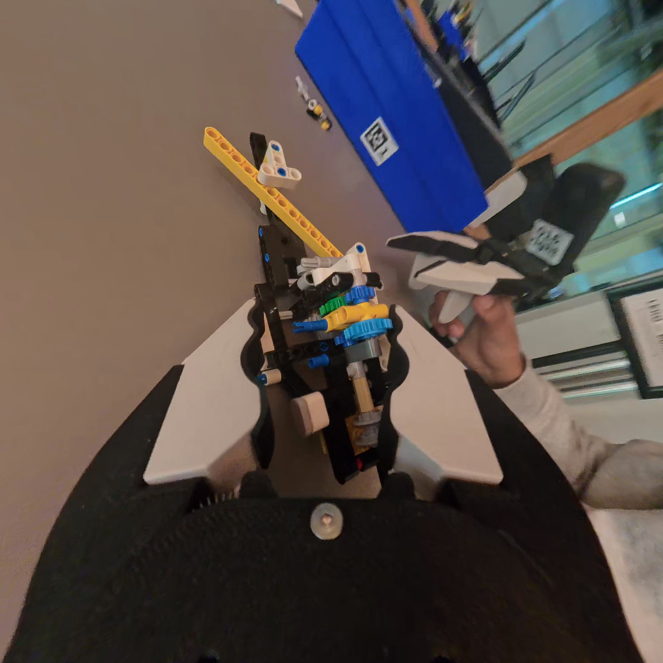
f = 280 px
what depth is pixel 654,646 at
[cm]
16.9 centimeters
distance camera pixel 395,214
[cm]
38.9 centimeters
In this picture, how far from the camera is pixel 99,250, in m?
0.113 meters
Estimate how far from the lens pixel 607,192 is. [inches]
8.5 inches
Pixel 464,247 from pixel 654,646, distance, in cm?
29.4 centimeters
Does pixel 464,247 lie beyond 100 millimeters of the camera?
Yes
